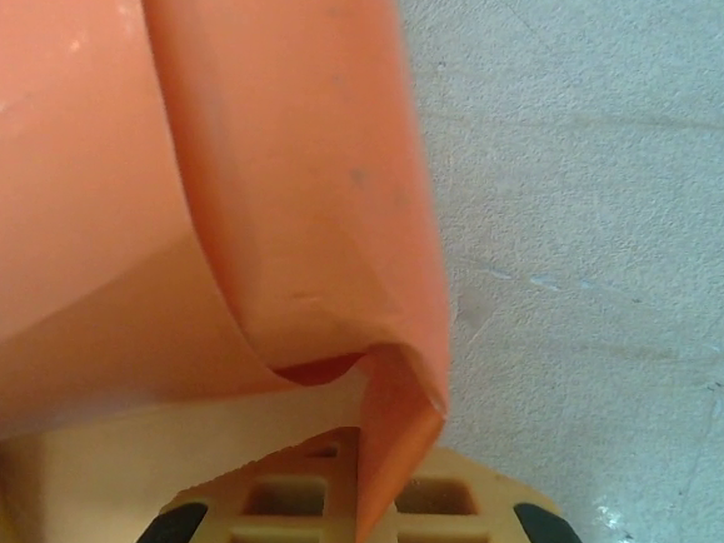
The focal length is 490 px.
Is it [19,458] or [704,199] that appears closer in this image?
[704,199]

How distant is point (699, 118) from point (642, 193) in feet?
0.055

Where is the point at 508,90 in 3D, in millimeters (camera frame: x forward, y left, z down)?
(99, -30, -36)

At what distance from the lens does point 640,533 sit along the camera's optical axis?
9.6cm

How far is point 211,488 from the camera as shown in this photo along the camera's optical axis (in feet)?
0.224

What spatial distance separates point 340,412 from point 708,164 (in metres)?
0.088

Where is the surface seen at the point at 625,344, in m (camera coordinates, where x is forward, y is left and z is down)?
(0.096, -0.052, 0.014)

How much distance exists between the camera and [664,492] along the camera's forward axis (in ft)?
0.312

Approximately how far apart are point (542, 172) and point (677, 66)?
3.1 cm

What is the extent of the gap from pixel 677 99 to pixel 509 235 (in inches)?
1.57

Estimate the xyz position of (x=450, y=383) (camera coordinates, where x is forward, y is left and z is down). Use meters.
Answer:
(0.103, -0.019, 0.023)

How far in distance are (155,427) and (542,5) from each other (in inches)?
4.88

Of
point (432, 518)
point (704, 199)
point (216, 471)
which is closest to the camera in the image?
point (432, 518)

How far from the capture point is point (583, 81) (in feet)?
0.315

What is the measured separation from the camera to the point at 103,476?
0.385ft

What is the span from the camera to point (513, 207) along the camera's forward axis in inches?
3.92

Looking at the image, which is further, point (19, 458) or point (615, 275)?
point (19, 458)

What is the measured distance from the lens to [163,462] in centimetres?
11.5

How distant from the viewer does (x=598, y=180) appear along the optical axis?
9.6 centimetres

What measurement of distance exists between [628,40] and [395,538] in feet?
0.317

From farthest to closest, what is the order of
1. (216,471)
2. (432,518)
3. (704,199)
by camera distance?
(216,471) > (704,199) > (432,518)

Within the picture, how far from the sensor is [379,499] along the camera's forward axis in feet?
0.213
